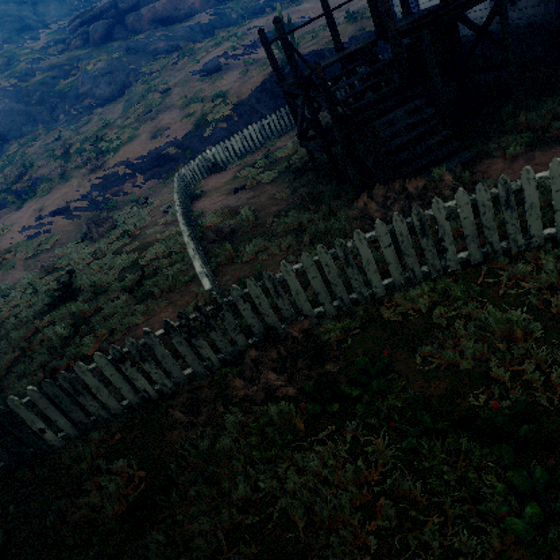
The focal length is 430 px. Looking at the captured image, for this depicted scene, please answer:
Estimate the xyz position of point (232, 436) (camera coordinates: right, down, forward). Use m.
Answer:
(-0.53, 1.77, 4.75)

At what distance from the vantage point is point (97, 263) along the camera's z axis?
13.9 m

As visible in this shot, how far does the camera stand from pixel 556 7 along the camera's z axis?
10.1m

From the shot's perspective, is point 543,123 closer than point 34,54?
Yes

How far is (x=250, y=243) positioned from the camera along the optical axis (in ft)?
30.8

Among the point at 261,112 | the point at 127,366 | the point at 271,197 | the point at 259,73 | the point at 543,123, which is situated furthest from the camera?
the point at 259,73

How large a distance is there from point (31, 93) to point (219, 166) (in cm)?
3089

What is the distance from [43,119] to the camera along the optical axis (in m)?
37.7

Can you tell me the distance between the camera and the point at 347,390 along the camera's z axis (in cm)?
426

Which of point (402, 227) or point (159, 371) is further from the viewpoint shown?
point (159, 371)

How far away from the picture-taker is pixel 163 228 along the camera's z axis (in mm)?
14549

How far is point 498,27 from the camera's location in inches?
491

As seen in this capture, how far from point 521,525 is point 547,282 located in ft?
9.16

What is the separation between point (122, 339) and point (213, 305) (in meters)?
3.59

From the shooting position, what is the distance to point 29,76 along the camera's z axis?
41.7m

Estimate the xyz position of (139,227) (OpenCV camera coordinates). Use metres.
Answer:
(-5.17, -1.88, 16.31)

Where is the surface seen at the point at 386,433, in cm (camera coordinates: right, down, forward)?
(93, 134, 363)

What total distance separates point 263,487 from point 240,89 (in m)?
23.1

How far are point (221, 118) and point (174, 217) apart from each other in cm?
929

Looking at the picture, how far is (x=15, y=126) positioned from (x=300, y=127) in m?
36.8

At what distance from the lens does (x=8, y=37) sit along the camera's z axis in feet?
165

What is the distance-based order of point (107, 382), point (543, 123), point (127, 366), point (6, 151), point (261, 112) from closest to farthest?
point (127, 366)
point (107, 382)
point (543, 123)
point (261, 112)
point (6, 151)

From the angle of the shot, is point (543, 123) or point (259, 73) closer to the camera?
point (543, 123)
